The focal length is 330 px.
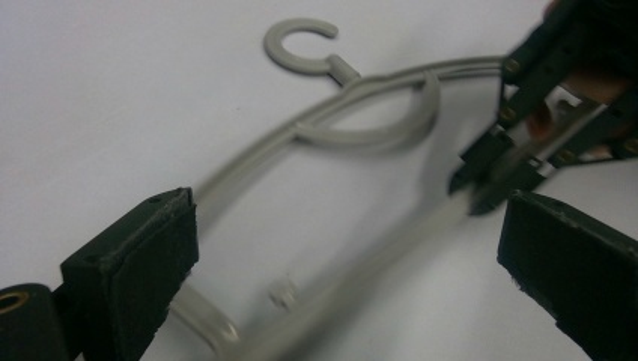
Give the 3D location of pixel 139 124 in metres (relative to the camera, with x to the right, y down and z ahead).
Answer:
(-0.102, -0.032, 0.183)

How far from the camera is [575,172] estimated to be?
219mm

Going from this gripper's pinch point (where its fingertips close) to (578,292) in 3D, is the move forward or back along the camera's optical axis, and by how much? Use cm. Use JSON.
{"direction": "back", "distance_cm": 4.6}

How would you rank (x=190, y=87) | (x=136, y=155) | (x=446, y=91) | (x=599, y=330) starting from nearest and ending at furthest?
1. (x=599, y=330)
2. (x=136, y=155)
3. (x=190, y=87)
4. (x=446, y=91)

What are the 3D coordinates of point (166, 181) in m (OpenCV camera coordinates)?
(-0.078, 0.000, 0.167)

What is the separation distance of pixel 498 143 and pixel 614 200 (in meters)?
0.123

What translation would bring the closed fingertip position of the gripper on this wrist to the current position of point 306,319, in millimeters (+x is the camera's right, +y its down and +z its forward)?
(-15, 53, 28)

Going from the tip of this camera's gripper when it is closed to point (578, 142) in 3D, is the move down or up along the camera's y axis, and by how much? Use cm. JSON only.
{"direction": "up", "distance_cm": 2.4}

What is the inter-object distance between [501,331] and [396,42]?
0.718 ft

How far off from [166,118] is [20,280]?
10.1cm

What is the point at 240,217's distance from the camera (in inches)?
6.41

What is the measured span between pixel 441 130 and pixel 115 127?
0.200 metres

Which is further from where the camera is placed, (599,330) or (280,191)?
(280,191)

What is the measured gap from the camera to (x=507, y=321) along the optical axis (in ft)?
0.510

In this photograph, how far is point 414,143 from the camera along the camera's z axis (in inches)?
8.24

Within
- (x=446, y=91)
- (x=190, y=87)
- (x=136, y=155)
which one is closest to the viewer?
(x=136, y=155)

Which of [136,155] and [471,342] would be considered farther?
[136,155]

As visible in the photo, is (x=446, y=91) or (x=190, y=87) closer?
(x=190, y=87)

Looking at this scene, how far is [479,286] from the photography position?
0.535 feet

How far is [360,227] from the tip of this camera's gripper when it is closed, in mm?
60

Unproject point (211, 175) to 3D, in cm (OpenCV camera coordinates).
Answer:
(-5.7, -0.3, 17.3)

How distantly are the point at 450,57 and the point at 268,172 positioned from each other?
0.189 metres

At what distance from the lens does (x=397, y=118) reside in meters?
0.219

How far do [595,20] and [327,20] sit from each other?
0.185 meters

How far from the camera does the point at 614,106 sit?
0.437 feet

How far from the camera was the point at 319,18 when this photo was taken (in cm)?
27.0

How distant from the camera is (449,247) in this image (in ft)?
0.565
